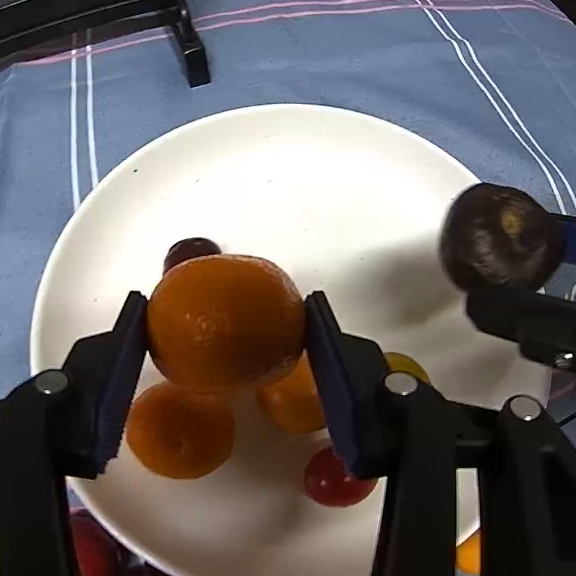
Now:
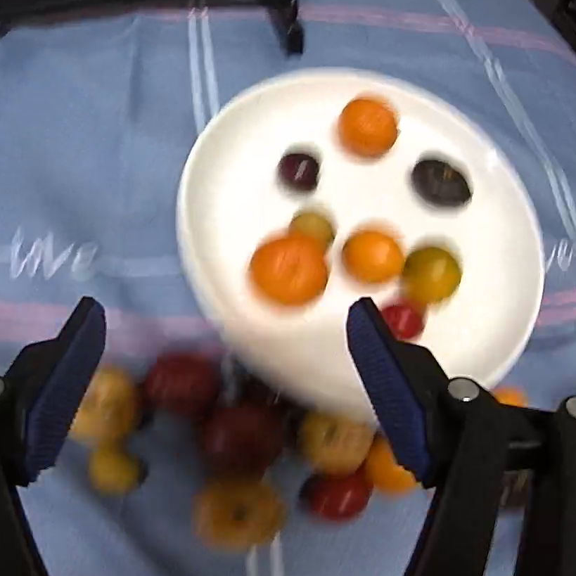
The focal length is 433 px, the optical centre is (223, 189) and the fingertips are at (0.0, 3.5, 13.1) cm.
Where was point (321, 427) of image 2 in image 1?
out of view
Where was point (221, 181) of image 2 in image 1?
[96, 288]
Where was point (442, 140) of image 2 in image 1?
[397, 172]
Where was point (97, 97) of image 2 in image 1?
out of view
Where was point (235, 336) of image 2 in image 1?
[113, 524]
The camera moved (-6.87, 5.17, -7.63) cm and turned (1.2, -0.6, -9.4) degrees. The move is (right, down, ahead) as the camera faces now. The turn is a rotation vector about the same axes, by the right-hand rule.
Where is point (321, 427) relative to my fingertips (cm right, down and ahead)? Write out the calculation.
Same point in image 1: out of view, so can't triangulate
Depth ≈ 19.1 cm
Right of the camera ≈ 4.9 cm
Down from the camera ≈ 12.0 cm
Offset = (right, down, depth) - fingertips = (4.9, 12.0, 19.1) - (0.0, 3.5, 13.1) = (4.9, 8.5, 6.0) cm
Between the fingers? no
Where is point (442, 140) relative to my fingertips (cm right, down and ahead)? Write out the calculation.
Same point in image 1: (397, 172)
Lens distortion: too large to triangulate
Depth ≈ 31.5 cm
Right of the camera ≈ 17.6 cm
Down from the camera ≈ -4.0 cm
Offset = (right, down, depth) - fingertips = (17.6, -4.0, 31.5) - (0.0, 3.5, 13.1) = (17.6, -7.5, 18.4) cm
Between the fingers? no
